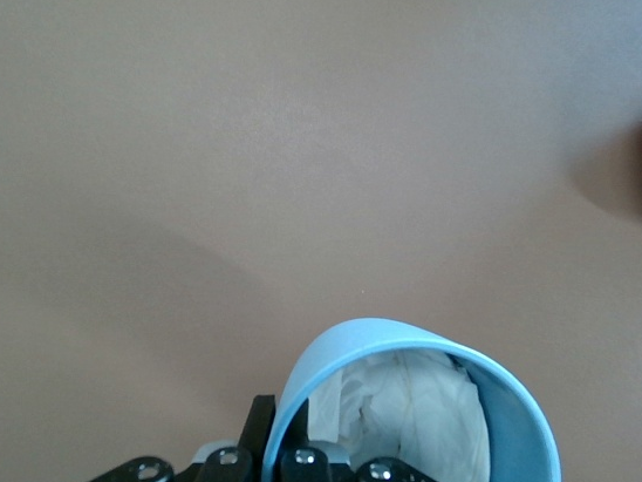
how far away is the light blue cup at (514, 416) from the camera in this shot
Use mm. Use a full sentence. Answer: As far as I can tell, the light blue cup at (514, 416) is 146 millimetres from the camera.
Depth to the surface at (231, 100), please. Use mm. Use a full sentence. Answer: Looking through the camera, the surface at (231, 100) is about 312 millimetres away.
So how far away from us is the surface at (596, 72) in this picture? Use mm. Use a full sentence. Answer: The z-distance from the camera to the surface at (596, 72) is 319 millimetres.
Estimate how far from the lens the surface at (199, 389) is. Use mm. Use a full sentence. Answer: Along the camera's viewing axis, the surface at (199, 389) is 309 millimetres out.
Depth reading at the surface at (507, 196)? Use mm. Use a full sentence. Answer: The z-distance from the camera to the surface at (507, 196) is 317 millimetres.
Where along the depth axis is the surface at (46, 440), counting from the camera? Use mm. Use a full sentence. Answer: Along the camera's viewing axis, the surface at (46, 440) is 305 millimetres out.
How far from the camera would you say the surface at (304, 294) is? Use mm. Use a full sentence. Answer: Measured from the camera, the surface at (304, 294) is 312 millimetres away.
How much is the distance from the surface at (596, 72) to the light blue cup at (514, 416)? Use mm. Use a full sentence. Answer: A string stretched from the surface at (596, 72) to the light blue cup at (514, 416) would measure 277 millimetres.
